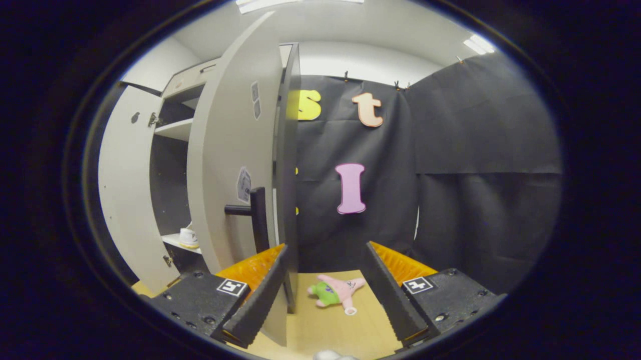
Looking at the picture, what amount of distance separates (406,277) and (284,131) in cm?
34.3

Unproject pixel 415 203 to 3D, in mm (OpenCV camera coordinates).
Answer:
(593, 142, 888)

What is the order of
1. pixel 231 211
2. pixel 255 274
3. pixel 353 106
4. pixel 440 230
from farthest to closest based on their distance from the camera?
pixel 353 106, pixel 440 230, pixel 231 211, pixel 255 274

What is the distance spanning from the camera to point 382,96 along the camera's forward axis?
872 millimetres

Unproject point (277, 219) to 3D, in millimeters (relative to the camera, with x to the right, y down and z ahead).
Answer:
(-98, 87, 333)

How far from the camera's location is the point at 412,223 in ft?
2.944

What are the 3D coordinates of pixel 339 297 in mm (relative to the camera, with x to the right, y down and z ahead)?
(71, 536, 511)

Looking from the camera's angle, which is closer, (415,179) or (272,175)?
(272,175)

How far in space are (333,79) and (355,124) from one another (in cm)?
41.9

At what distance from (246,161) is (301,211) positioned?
0.704 m

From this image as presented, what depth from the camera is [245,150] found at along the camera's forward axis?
186mm

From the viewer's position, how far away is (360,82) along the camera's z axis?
2.867 feet

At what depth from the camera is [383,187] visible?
0.884 m

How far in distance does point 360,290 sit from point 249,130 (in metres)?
0.871

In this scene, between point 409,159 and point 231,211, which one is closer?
point 231,211

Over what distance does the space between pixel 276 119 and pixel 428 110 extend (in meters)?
0.902

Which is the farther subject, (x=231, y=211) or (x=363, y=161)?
(x=363, y=161)

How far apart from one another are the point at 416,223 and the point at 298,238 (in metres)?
0.755

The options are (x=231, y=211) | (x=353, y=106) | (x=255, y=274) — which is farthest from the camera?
(x=353, y=106)

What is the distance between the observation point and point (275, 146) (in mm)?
322

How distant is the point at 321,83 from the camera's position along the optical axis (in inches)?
33.62

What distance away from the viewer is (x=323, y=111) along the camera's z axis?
2.836ft

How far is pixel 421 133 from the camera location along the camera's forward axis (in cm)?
79.6
